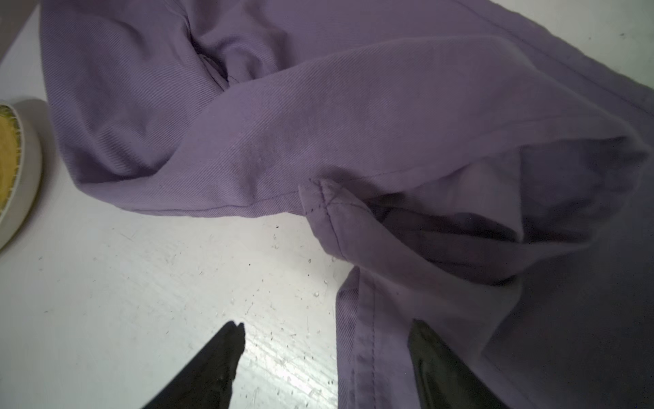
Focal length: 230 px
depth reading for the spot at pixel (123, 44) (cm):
21
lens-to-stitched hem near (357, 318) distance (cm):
16
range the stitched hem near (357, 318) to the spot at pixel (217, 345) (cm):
10
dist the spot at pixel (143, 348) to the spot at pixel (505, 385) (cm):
28
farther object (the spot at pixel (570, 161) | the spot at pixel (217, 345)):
spot at pixel (570, 161)
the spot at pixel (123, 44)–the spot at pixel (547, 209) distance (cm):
37
